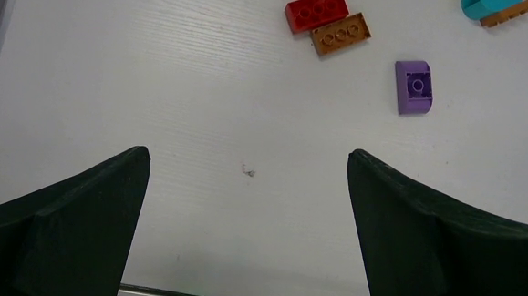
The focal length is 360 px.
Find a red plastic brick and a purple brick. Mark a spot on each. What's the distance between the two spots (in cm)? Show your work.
Red plastic brick: at (315, 11), depth ≈ 39.5 cm
Purple brick: at (413, 73), depth ≈ 39.7 cm
Difference across the image ≈ 12.9 cm
Depth difference = 39.7 − 39.5 = 0.2 cm
Straight-line distance = √(difference across the image² + depth difference²) = √(12.9² + 0.2²) = 12.9 cm
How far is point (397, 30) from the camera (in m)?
0.420
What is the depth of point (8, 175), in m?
0.364
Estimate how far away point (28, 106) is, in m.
0.370
